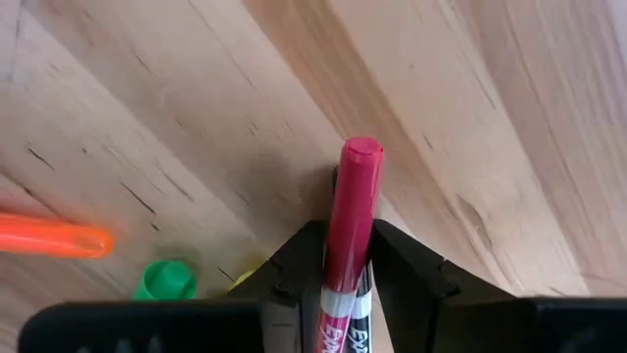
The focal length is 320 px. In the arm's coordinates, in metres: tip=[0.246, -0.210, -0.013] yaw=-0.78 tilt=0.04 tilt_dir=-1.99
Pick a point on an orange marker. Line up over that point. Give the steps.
Orange marker: pixel (49, 235)
Spot straight below the gripper: (350, 231)
Error right in the picture ≈ -0.097 m
Error up in the picture ≈ 0.003 m
Picture right, in the arm's axes = (cos(yaw), sin(yaw)) = (cos(-0.78), sin(-0.78)) = (0.711, -0.703)
Picture up, in the arm's axes = (-sin(yaw), cos(yaw)) = (0.703, 0.711)
Move = error right × picture right + error up × picture up = -0.097 × (0.711, -0.703) + 0.003 × (0.703, 0.711) = (-0.067, 0.070) m
Target = tip + move = (0.246, -0.210) + (-0.067, 0.070) = (0.179, -0.140) m
Distance to move = √((-0.067)² + 0.070²) = 0.097 m
Lined up before the move (within 0.02 m)? 0.097 ≥ 0.02, so no
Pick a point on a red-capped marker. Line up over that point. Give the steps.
Red-capped marker: pixel (358, 186)
Spot straight below the gripper: (350, 231)
Error right in the picture ≈ -0.001 m
Error up in the picture ≈ 0.025 m
Picture right, in the arm's axes = (cos(yaw), sin(yaw)) = (cos(-0.78), sin(-0.78)) = (0.711, -0.703)
Picture up, in the arm's axes = (-sin(yaw), cos(yaw)) = (0.703, 0.711)
Move = error right × picture right + error up × picture up = -0.001 × (0.711, -0.703) + 0.025 × (0.703, 0.711) = (0.017, 0.018) m
Target = tip + move = (0.246, -0.210) + (0.017, 0.018) = (0.263, -0.192) m
Distance to move = √(0.017² + 0.018²) = 0.025 m
Lined up before the move (within 0.02 m)? 0.025 ≥ 0.02, so no
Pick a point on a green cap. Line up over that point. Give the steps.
Green cap: pixel (165, 279)
Spot straight below the gripper: (350, 231)
Error right in the picture ≈ -0.064 m
Error up in the picture ≈ -0.017 m
Picture right, in the arm's axes = (cos(yaw), sin(yaw)) = (cos(-0.78), sin(-0.78)) = (0.711, -0.703)
Picture up, in the arm's axes = (-sin(yaw), cos(yaw)) = (0.703, 0.711)
Move = error right × picture right + error up × picture up = -0.064 × (0.711, -0.703) + (-0.017) × (0.703, 0.711) = (-0.057, 0.033) m
Target = tip + move = (0.246, -0.210) + (-0.057, 0.033) = (0.189, -0.177) m
Distance to move = √((-0.057)² + 0.033²) = 0.066 m
Lined up before the move (within 0.02 m)? 0.066 ≥ 0.02, so no
